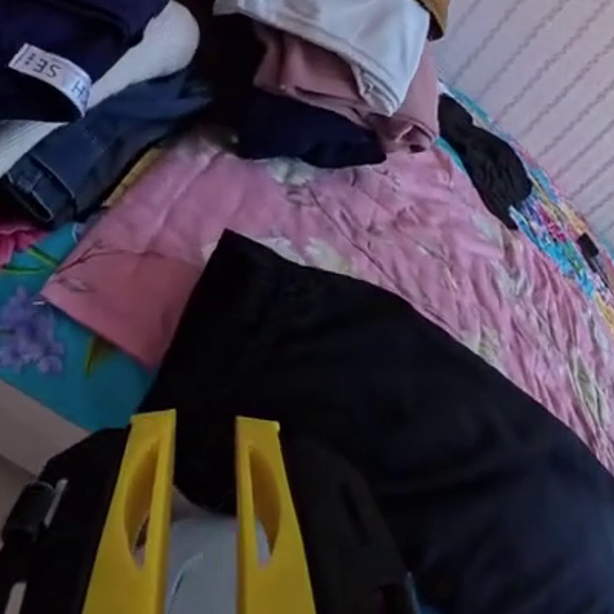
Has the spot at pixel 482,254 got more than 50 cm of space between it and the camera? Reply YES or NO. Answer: YES
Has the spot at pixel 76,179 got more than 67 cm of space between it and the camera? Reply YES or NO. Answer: NO
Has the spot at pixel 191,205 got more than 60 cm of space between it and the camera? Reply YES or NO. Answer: NO
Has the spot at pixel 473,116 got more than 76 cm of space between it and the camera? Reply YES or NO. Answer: YES
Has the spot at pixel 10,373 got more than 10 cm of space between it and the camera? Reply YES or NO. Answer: YES
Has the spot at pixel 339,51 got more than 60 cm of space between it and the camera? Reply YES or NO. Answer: NO
